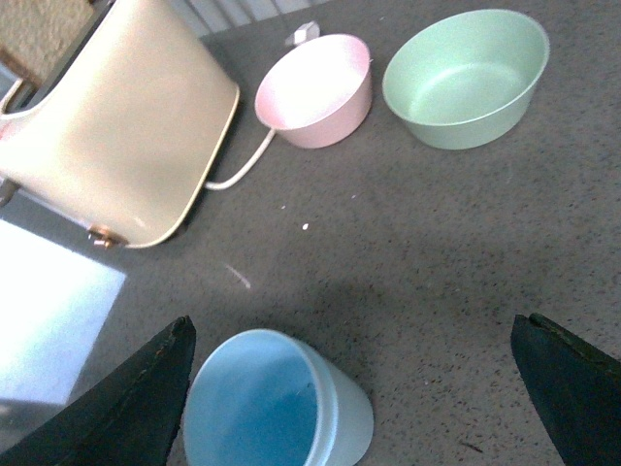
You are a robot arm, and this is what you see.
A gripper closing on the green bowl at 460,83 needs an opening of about 11.6cm.
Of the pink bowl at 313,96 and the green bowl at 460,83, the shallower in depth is the green bowl.
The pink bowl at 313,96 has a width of 11.1cm.
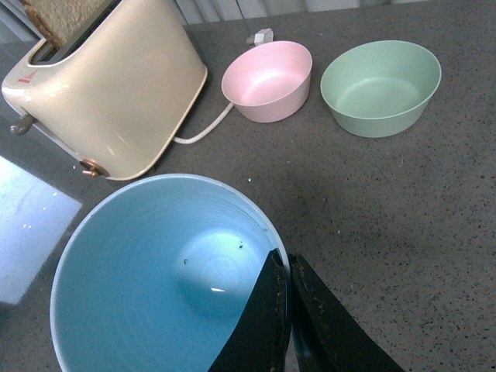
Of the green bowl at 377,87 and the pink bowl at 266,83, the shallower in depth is the green bowl.
